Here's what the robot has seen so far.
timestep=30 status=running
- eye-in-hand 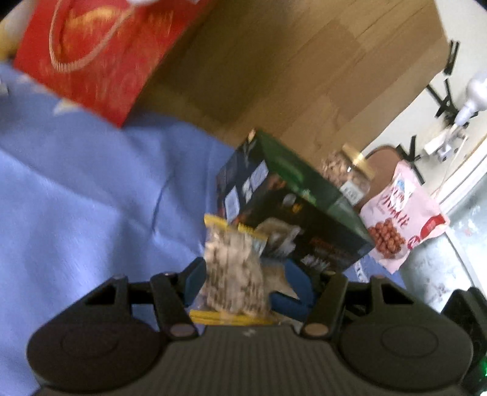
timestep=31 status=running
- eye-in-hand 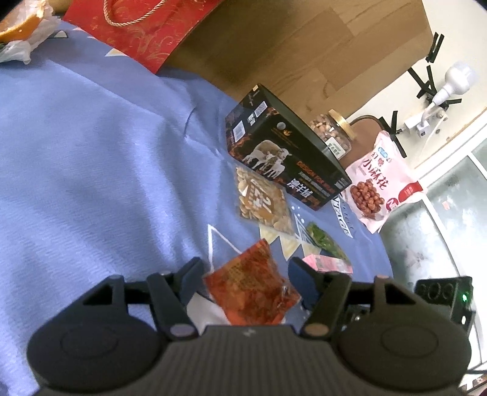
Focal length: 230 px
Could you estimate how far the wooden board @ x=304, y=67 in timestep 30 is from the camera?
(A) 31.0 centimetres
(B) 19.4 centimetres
(A)
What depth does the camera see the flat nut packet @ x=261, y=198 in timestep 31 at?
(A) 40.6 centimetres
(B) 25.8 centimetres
(B)
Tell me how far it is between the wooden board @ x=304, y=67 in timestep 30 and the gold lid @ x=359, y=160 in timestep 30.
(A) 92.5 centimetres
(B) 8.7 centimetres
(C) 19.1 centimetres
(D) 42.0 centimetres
(C)
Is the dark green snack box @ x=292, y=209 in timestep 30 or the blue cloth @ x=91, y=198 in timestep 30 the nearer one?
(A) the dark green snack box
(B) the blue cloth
(B)
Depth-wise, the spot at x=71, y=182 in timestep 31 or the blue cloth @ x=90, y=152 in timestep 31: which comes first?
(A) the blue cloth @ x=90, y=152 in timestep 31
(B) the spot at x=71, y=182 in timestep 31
(B)
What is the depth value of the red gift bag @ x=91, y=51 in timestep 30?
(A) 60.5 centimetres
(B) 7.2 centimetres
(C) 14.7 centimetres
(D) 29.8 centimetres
(C)
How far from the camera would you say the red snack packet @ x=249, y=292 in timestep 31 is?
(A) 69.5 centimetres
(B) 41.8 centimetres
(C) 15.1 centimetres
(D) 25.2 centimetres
(C)
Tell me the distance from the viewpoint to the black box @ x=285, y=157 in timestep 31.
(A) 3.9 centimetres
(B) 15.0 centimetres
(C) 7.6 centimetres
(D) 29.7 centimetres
(D)
